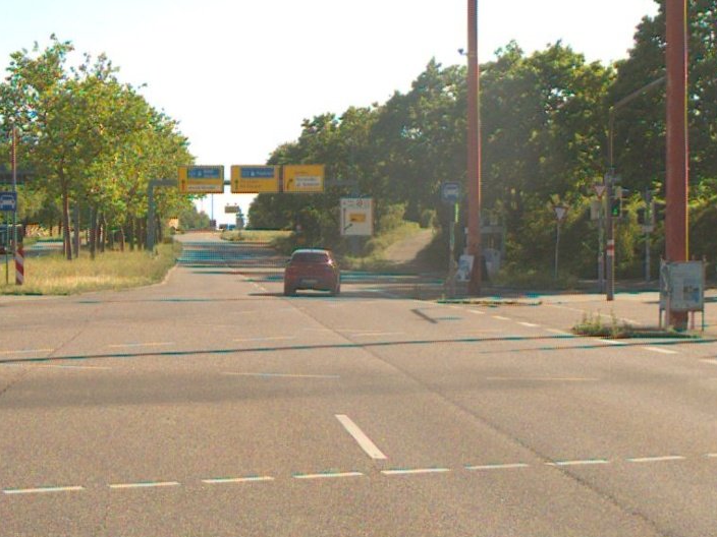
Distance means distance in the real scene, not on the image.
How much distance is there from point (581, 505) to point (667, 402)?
7002mm

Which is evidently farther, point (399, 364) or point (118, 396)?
point (399, 364)

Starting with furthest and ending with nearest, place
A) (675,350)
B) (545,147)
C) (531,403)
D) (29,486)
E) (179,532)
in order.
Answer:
1. (545,147)
2. (675,350)
3. (531,403)
4. (29,486)
5. (179,532)

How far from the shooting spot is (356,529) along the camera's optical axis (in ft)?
30.6

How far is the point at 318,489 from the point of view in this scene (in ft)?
35.4

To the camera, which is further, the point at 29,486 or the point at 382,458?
the point at 382,458

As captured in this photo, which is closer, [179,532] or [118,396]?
[179,532]

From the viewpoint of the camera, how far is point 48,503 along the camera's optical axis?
10116 mm

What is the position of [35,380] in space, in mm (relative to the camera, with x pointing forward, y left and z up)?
(18559, 3693, -1228)

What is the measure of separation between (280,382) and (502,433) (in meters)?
5.10

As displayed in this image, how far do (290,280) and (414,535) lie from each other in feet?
144

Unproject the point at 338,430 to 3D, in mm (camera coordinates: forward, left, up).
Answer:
(14050, 174, -1319)

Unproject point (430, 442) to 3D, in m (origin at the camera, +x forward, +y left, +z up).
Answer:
(13.45, -0.57, -1.35)

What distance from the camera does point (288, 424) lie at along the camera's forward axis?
14.5 metres

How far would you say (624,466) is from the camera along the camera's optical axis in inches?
491

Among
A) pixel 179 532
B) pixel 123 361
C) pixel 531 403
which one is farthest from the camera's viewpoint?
pixel 123 361

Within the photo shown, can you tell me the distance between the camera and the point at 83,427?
14.0 metres

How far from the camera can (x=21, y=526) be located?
922 centimetres

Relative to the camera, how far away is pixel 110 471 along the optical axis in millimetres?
11580

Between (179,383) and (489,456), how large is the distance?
21.2 feet

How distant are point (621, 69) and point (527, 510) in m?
60.8

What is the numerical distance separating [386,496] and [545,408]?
6.04 meters

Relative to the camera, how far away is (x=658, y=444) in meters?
13.6
